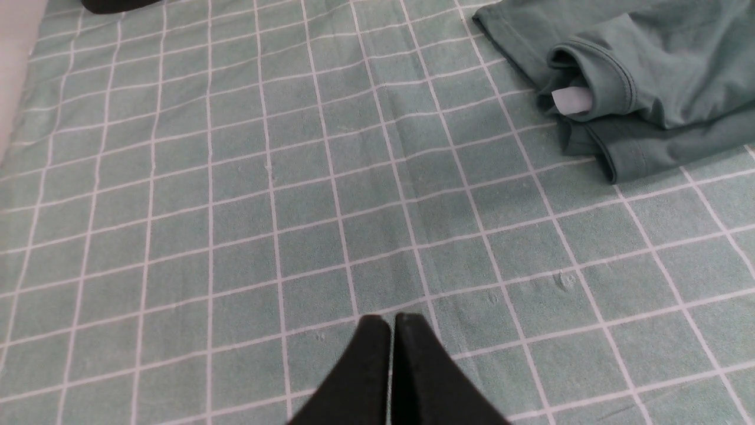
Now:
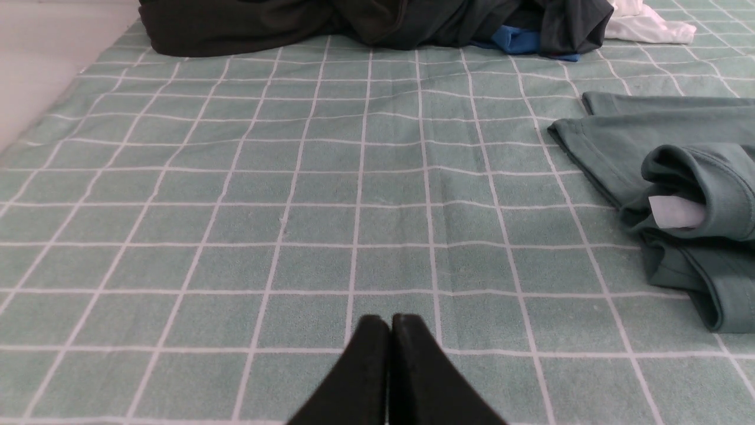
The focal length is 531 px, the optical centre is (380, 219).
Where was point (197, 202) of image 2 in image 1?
[192, 167]
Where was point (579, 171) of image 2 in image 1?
[503, 59]
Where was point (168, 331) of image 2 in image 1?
[213, 281]
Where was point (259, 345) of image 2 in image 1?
[283, 275]
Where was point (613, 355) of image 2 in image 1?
[540, 220]
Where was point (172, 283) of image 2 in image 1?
[200, 242]
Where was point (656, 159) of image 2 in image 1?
[553, 59]
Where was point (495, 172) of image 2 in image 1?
[433, 76]
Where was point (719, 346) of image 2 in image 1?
[617, 194]
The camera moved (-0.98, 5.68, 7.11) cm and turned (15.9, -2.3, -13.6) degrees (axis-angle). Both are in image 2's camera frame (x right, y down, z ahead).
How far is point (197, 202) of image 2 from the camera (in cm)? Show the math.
In image 1: (192, 167)
Lens distortion: small
With the camera's turn undone = (192, 167) rotated by (-15.9, 2.3, 13.6) degrees = (215, 274)
Parallax in y = 274 - 202 = 72 px
Pixels from centre = 274 - 219 = 55 px
Depth = (focal length * move down - pixels from centre * move ahead) / parallax = (531 * 5.68 - 55 * 7.11) / 72 = (3016.08 - 391.05) / 72 = 2625.03 / 72 = 36.5 cm
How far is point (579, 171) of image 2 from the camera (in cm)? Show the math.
In image 1: (503, 59)
Lens distortion: small
With the camera's turn undone = (503, 59) rotated by (-15.9, 2.3, 13.6) degrees = (537, 243)
Parallax in y = 243 - 171 = 72 px
Pixels from centre = 243 - 219 = 24 px
Depth = (focal length * move down - pixels from centre * move ahead) / parallax = (531 * 5.68 - 24 * 7.11) / 72 = (3016.08 - 170.64) / 72 = 2845.44 / 72 = 39.5 cm
